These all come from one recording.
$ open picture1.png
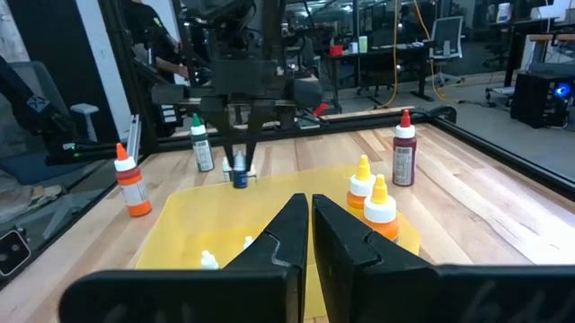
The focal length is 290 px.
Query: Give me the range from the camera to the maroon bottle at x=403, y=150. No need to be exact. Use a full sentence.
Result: From the viewpoint of this photo, the maroon bottle at x=403, y=150 is 0.45 m away.
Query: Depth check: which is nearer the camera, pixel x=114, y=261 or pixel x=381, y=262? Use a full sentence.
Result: Between pixel x=114, y=261 and pixel x=381, y=262, the one that comes first in depth is pixel x=381, y=262.
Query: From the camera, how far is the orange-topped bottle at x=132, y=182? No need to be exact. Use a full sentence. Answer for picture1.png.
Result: The camera is separated from the orange-topped bottle at x=132, y=182 by 0.45 m.
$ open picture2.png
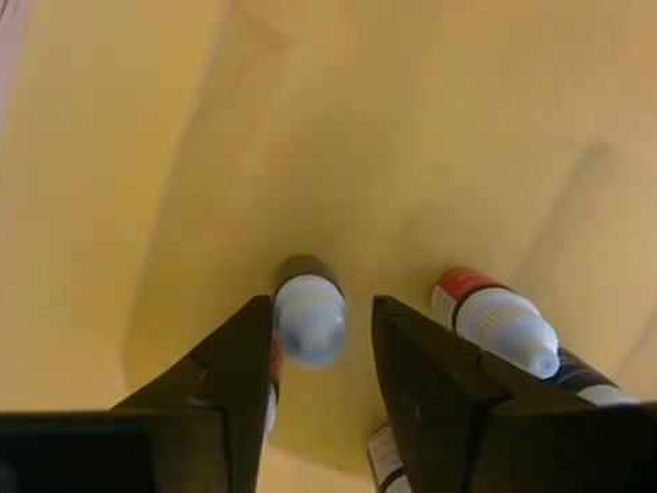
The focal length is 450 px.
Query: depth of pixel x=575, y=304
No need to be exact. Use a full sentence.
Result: Pixel x=575, y=304 appears at a camera distance of 0.14 m.
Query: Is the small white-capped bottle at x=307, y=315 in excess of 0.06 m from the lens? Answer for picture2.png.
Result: Yep.
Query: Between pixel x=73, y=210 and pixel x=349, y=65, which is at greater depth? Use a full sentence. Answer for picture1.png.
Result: Checking pixel x=73, y=210 against pixel x=349, y=65, the farther from the camera turns out to be pixel x=349, y=65.
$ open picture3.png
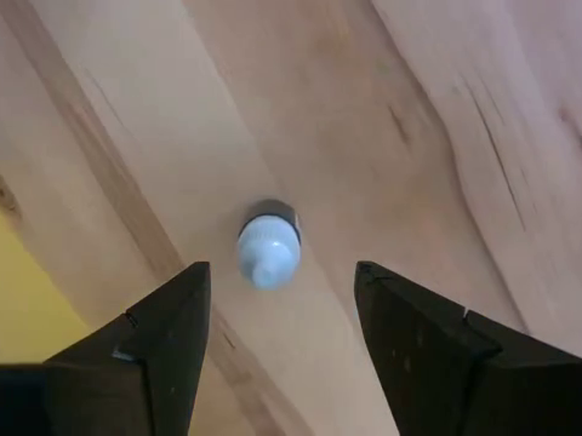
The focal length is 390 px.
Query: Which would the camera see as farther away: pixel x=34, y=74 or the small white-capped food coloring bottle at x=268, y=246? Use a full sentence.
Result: Of the pair pixel x=34, y=74 and the small white-capped food coloring bottle at x=268, y=246, the one farther out is pixel x=34, y=74.
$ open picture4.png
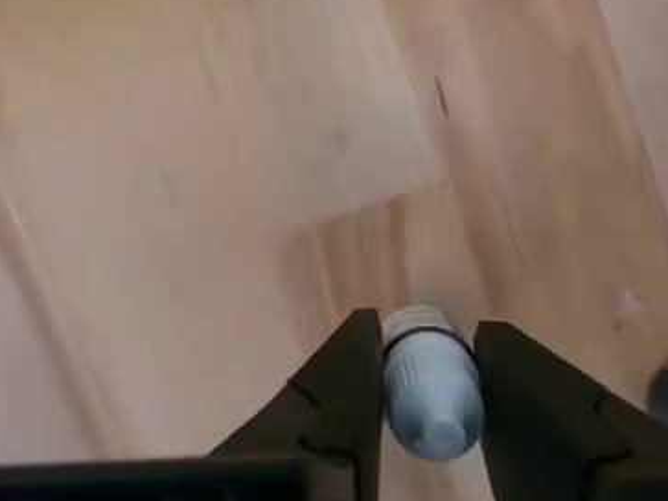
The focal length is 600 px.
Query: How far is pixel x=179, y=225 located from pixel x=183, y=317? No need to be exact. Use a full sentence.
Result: The distance separating pixel x=179, y=225 and pixel x=183, y=317 is roughly 0.02 m.
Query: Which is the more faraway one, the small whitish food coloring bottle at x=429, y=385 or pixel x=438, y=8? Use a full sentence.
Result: Given the small whitish food coloring bottle at x=429, y=385 and pixel x=438, y=8, the farther one from the lens is pixel x=438, y=8.
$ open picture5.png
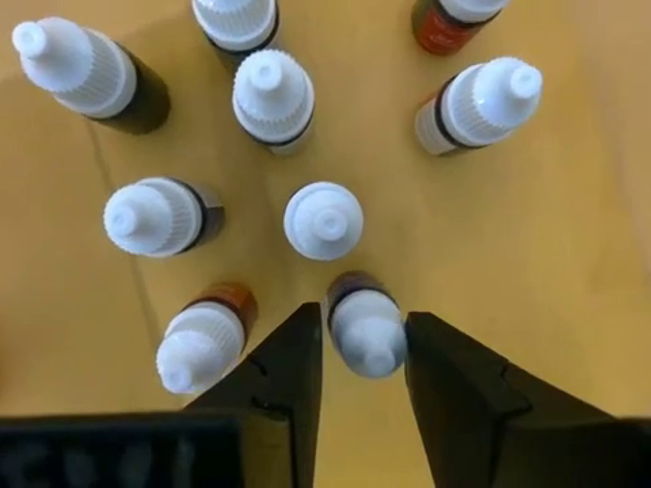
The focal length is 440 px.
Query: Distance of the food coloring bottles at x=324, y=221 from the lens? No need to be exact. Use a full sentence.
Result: The camera sees the food coloring bottles at x=324, y=221 at a depth of 0.09 m.
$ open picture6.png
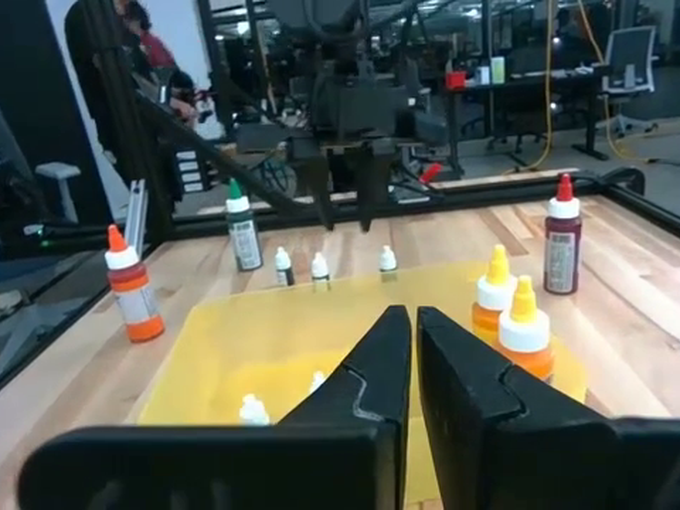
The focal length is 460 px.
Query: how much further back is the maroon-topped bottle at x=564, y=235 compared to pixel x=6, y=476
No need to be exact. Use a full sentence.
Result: Relative to the camera, the maroon-topped bottle at x=564, y=235 is deeper than pixel x=6, y=476 by 0.09 m.
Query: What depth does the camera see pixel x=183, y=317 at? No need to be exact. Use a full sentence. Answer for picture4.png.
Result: Relative to the camera, pixel x=183, y=317 sits at a depth of 0.14 m.
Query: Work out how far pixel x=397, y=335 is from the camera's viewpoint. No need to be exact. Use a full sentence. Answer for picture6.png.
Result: The estimated depth of pixel x=397, y=335 from the camera is 0.09 m.
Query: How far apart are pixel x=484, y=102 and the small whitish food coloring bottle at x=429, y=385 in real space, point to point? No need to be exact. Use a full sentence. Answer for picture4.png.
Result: The distance from pixel x=484, y=102 to the small whitish food coloring bottle at x=429, y=385 is 0.07 m.
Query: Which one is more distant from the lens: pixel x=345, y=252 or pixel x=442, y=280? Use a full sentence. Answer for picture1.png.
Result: Looking at pixel x=345, y=252 and pixel x=442, y=280, the one further back is pixel x=345, y=252.
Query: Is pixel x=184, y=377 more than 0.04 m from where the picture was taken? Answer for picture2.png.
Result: Yep.
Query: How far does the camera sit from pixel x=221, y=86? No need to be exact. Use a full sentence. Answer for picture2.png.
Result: Pixel x=221, y=86 has a depth from the camera of 0.12 m.
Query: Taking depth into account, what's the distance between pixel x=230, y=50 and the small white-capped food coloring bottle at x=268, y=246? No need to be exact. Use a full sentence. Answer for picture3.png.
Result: The real-world distance between pixel x=230, y=50 and the small white-capped food coloring bottle at x=268, y=246 is approximately 0.07 m.
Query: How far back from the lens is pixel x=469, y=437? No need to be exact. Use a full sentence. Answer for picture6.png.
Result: Pixel x=469, y=437 lies at roughly 0.07 m from the camera.
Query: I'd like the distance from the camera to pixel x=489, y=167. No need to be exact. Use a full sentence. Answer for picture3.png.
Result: The distance from the camera to pixel x=489, y=167 is 0.14 m.
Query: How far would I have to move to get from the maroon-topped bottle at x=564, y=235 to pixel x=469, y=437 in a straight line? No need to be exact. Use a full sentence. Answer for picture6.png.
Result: The distance of the maroon-topped bottle at x=564, y=235 from pixel x=469, y=437 is about 0.42 m.
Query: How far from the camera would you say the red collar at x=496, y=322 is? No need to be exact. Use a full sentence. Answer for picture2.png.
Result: In camera coordinates, the red collar at x=496, y=322 has a depth of 0.10 m.
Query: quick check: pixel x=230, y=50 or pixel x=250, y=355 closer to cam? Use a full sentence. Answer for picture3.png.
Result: Checking pixel x=230, y=50 against pixel x=250, y=355, the one with less depth is pixel x=230, y=50.
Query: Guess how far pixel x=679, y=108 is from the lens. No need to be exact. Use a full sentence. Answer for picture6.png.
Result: The depth at pixel x=679, y=108 is 4.24 m.
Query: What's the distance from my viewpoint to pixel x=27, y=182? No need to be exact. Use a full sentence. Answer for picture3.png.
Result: Along the camera's viewing axis, pixel x=27, y=182 is 0.14 m out.
